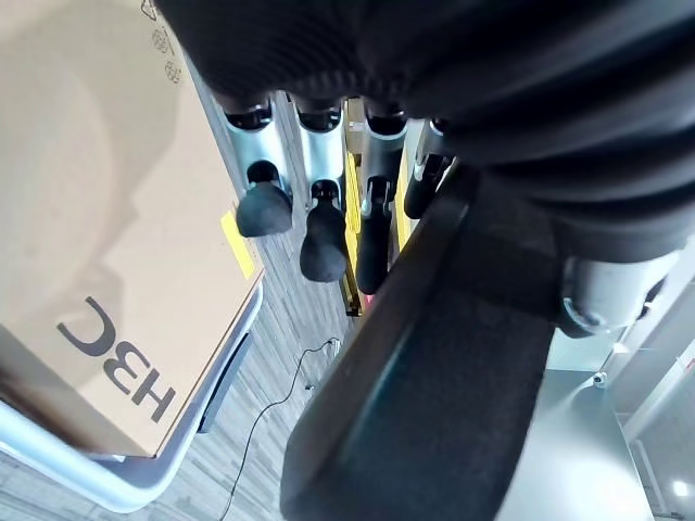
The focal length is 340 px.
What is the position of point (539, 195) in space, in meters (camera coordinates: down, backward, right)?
(-0.019, -0.080, 0.044)

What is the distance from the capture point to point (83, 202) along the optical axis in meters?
0.251

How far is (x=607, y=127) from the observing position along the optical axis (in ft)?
0.201

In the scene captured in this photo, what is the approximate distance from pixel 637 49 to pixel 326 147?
0.321 feet

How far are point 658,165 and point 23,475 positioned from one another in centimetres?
92.8

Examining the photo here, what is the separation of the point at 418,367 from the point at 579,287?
0.051 meters

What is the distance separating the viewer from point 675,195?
6.7cm

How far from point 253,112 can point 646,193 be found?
0.116 m

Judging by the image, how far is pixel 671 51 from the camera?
0.054 metres

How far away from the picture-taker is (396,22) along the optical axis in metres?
0.070

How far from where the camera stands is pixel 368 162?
0.143m

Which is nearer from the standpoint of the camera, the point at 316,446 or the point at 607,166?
the point at 607,166

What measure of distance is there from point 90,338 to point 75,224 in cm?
8.6

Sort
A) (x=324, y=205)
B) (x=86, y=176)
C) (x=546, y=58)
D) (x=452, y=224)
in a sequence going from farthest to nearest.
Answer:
(x=86, y=176)
(x=324, y=205)
(x=452, y=224)
(x=546, y=58)

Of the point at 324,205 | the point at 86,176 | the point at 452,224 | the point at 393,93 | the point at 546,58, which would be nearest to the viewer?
the point at 546,58

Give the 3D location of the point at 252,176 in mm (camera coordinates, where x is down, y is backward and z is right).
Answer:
(-43, -143, -44)

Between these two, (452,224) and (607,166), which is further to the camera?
(452,224)

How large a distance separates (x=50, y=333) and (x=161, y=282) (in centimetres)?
9.9

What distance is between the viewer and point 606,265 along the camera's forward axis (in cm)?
8.4

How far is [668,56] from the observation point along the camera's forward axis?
5.5 cm

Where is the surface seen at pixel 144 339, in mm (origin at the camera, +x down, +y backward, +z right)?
(55, -303, -189)

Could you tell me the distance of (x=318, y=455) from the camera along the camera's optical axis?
0.312 ft

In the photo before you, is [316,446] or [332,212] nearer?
[316,446]
